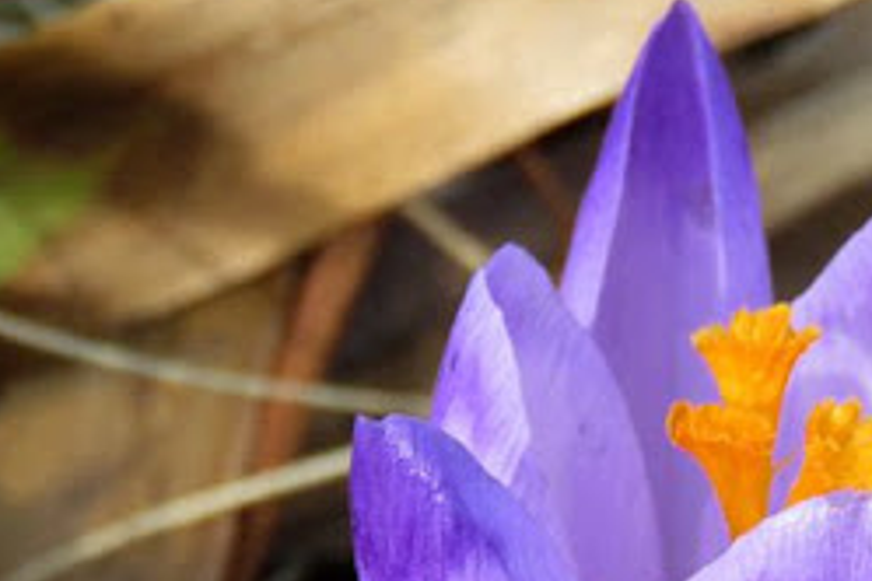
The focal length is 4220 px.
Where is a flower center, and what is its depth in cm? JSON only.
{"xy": [758, 414], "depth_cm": 20.8}
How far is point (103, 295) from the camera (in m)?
0.280
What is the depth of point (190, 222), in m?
0.279
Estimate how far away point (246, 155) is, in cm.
27.7
